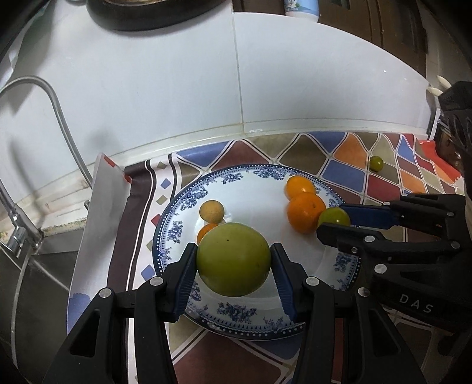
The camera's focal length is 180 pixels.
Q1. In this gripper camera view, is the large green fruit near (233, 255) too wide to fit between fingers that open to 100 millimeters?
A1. no

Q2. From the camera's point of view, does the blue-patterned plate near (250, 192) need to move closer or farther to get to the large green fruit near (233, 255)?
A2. closer

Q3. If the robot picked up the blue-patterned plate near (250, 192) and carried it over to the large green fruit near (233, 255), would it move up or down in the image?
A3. down

